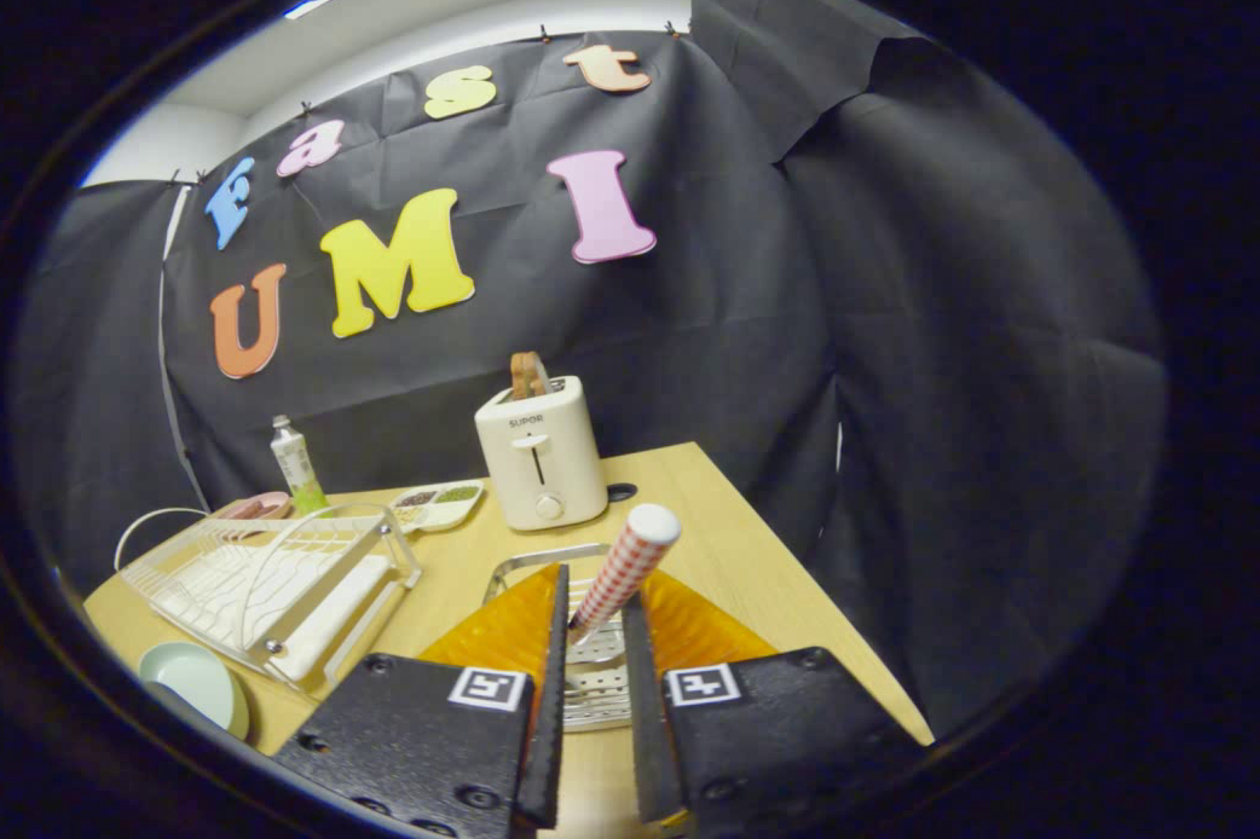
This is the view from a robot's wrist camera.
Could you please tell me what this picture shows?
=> A black two-fingered gripper is positioned over a light wooden table set with kitchen items, in front of a black cloth backdrop decorated with colourful letters.
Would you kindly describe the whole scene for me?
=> A gripper with orange and black fingers reaches over a pale wooden table, with an object that has a red-and-white checked handle between or just beyond its fingers. On the table are a cream toaster with bread sticking out, a white rack, a bottle, a divided dish of food and a pale green bowl. Behind it hangs black cloth bearing colourful letters that spell "Fast UMI".
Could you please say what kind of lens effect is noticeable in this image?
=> Strong fisheye distortion with dark edges
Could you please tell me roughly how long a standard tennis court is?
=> A standard tennis court is about 23.77 metres (78 feet) long.
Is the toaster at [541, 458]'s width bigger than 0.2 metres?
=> no
